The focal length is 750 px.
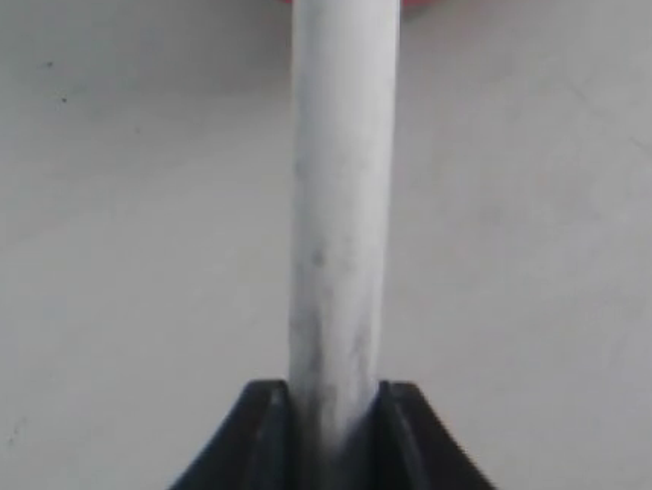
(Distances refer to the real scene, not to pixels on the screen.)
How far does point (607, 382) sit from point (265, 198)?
0.146 metres

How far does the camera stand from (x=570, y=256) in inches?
10.94

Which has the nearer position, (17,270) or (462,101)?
(462,101)

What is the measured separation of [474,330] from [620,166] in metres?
0.081

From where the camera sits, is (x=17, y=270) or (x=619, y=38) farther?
(x=17, y=270)

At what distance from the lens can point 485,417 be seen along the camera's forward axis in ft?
0.923

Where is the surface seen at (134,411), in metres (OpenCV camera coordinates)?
(-0.078, 0.067, 0.306)

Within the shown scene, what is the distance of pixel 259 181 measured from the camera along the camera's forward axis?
0.300 m

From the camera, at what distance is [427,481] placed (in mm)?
86

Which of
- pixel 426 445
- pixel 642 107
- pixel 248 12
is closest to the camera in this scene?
pixel 426 445

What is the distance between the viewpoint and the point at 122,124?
311 millimetres

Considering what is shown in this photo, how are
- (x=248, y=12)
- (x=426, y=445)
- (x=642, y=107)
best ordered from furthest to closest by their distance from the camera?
1. (x=248, y=12)
2. (x=642, y=107)
3. (x=426, y=445)

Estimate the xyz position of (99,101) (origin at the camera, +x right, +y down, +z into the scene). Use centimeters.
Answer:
(-9.4, -6.0, 31.3)

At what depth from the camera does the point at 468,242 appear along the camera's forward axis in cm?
28.5

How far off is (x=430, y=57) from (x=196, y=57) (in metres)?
0.095

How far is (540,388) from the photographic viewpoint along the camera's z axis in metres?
0.278

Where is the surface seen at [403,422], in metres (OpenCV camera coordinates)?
(0.010, 0.024, 0.100)

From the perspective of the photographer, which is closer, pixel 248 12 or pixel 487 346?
pixel 487 346

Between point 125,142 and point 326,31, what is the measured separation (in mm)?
226

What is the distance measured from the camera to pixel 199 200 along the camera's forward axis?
0.997 feet

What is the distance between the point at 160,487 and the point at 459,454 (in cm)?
23.6

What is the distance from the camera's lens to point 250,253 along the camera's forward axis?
299 mm
